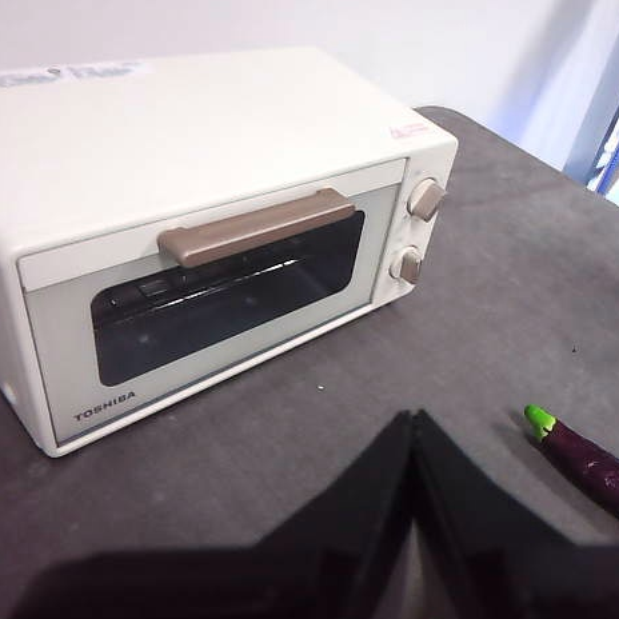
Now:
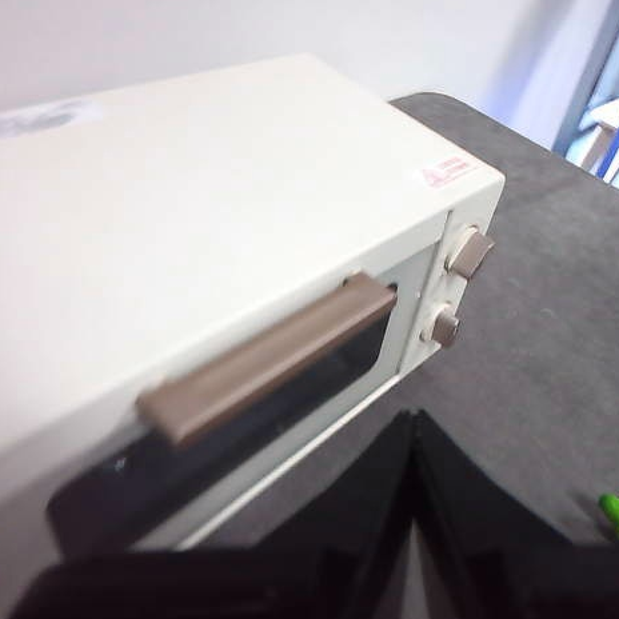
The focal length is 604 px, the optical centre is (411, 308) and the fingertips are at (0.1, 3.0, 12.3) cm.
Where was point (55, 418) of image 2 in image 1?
[98, 230]
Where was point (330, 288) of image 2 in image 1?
[305, 194]
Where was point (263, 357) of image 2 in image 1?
[251, 225]
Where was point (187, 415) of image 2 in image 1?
[193, 246]
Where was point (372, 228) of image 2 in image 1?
[343, 158]
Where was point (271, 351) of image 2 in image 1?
[257, 222]
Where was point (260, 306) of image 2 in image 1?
[252, 191]
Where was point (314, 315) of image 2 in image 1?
[291, 207]
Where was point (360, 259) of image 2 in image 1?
[330, 178]
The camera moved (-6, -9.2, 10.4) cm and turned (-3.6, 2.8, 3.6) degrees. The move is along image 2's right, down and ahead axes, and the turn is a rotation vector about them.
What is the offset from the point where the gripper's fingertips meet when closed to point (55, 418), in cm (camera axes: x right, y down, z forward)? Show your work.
Match in image 1: (98, 230)
Lens distortion: small
With the camera's turn undone = (98, 230) rotated by (3.6, -2.8, -3.6) degrees = (51, 210)
Parallax in y = 210 - 418 = -208 px
Pixels from centre = 210 - 308 = -98 px
Depth = (focal length * move down - pixels from centre * move ahead) / parallax = (604 * (-9.2) - (-98) * 10.4) / (-208) = (-5556.8 - (-1019.2)) / (-208) = -4537.6 / (-208) = 21.8 cm
Right of the camera ~ -12.7 cm
Down from the camera ~ 3.9 cm
Offset = (right, down, depth) - fingertips = (-12.7, 3.9, 21.8) - (0.1, 3.0, 12.3) = (-12.8, 0.9, 9.5) cm
Is that point where the fingertips would close? no
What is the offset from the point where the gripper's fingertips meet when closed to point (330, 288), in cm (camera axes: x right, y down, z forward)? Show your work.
Match in image 1: (305, 194)
Lens distortion: small
With the camera's turn undone = (305, 194) rotated by (3.6, -2.8, -3.6) degrees = (264, 161)
Parallax in y = 161 - 288 = -127 px
Pixels from centre = 161 - 308 = -147 px
Depth = (focal length * move down - pixels from centre * move ahead) / parallax = (604 * (-9.2) - (-147) * 10.4) / (-127) = (-5556.8 - (-1528.8)) / (-127) = -4028 / (-127) = 31.7 cm
Right of the camera = (x - centre x) * depth / focal length = (330 - 411) * 31.7 / 604 = -4.3 cm
Down from the camera = (y - centre y) * depth / focal length = (288 - 308) * 31.7 / 604 = -1.0 cm
Offset = (right, down, depth) - fingertips = (-4.3, -1.0, 31.7) - (0.1, 3.0, 12.3) = (-4.4, -4.0, 19.4) cm
Is that point where the fingertips would close? no
